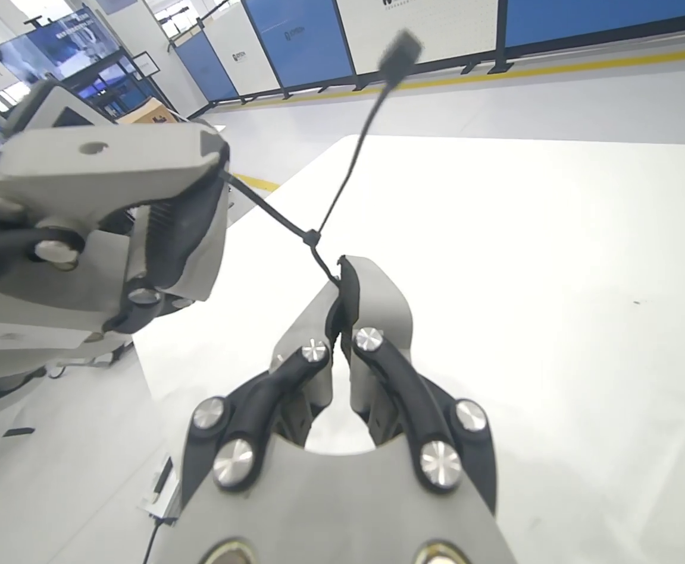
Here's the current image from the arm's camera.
Input: dist the point at x=154, y=28 to the smooth white table at x=558, y=267?
Output: ~572.7 centimetres.
Input: Estimate the distance between the camera and the smooth white table at x=558, y=267.
Output: ~24.7 centimetres.
Input: Next, the distance between the point at x=650, y=381 and the point at x=545, y=203.
Output: ~20.0 centimetres.
Input: Please tell me the depth of the point at x=458, y=34 as seen from the camera.
Output: ~187.5 centimetres.
Input: Could you work out the distance between the point at x=496, y=541 and the point at x=606, y=74?
Output: ~227.1 centimetres.
Input: Estimate the real-world distance between the point at x=458, y=34 and the point at x=177, y=55.
Output: ~422.9 centimetres.
